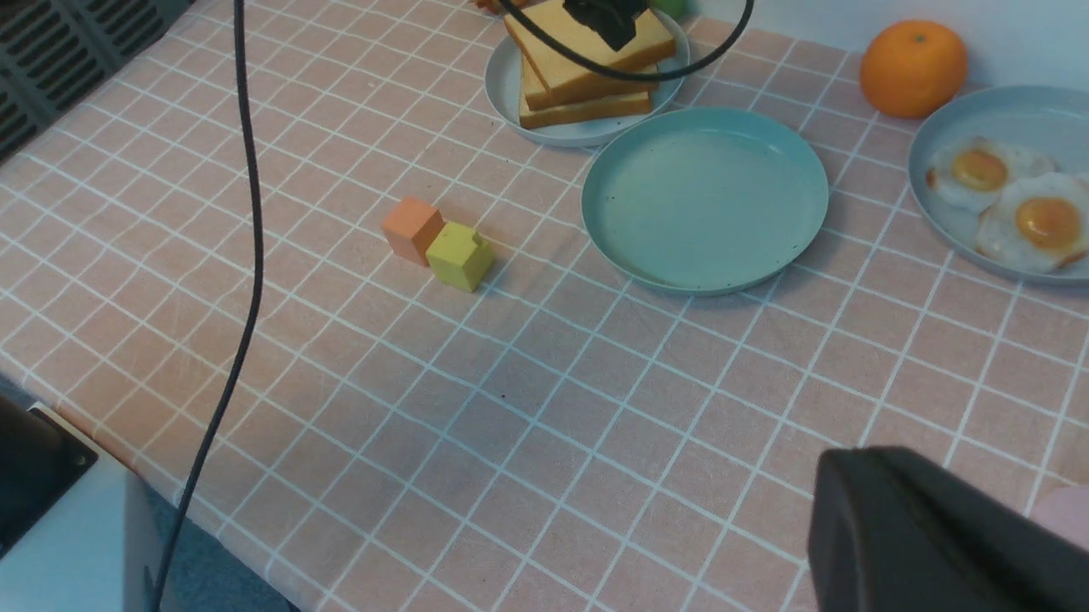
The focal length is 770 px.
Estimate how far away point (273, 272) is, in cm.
65.7
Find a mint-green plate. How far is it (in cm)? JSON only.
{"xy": [704, 189], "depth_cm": 63.4}
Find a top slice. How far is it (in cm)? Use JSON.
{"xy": [565, 77], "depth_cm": 66.5}
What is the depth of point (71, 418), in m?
0.599
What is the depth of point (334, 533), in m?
0.512
